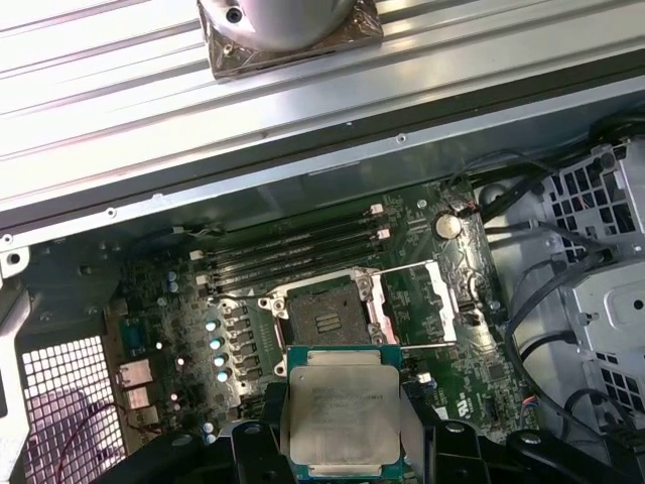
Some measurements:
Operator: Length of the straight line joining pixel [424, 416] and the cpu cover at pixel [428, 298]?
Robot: 20.7 cm
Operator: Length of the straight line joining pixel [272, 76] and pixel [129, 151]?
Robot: 14.4 cm
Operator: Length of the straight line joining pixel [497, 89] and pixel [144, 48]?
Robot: 31.9 cm
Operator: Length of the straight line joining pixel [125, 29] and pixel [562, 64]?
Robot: 38.8 cm
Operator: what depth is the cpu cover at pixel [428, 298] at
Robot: 32.4 cm
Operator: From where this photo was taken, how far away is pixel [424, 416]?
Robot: 12.4 cm
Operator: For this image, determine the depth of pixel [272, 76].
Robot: 36.1 cm
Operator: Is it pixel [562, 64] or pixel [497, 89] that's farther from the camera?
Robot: pixel [562, 64]
